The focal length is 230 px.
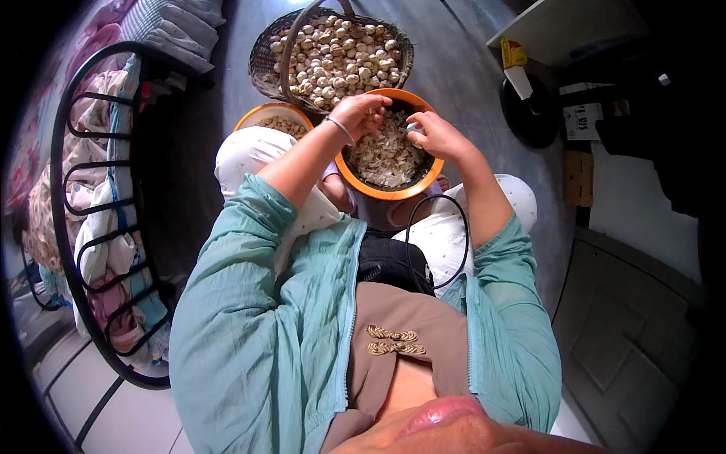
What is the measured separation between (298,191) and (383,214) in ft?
1.559

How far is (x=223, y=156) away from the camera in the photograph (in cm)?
33.2

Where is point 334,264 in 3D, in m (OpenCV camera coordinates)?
(-0.034, 0.036, 0.280)

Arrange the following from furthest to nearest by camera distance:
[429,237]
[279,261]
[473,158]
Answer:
[429,237] > [279,261] > [473,158]

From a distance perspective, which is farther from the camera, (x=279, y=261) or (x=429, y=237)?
(x=429, y=237)

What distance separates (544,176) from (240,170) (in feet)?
3.528

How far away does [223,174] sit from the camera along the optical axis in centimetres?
33.7

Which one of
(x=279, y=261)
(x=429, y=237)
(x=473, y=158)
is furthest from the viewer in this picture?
(x=429, y=237)

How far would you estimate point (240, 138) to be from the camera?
1.088 ft

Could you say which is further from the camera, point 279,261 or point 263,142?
point 279,261

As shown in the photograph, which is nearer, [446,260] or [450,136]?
[450,136]

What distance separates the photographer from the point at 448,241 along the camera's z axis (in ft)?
1.391

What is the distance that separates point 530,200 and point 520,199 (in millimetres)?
26

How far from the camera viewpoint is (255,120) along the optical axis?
65.2 centimetres

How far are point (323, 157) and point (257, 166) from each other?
0.112m

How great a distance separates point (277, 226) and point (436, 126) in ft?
0.995

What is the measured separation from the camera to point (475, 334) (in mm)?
224

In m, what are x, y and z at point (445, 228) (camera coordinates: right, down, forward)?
(0.162, -0.012, 0.433)

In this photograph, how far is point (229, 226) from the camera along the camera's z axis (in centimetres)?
27.1

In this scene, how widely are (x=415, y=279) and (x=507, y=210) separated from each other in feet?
0.648

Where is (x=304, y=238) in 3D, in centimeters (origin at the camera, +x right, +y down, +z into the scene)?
(-10.0, 0.7, 39.8)

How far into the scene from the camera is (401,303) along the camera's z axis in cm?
27.9

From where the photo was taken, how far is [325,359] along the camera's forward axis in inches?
6.63
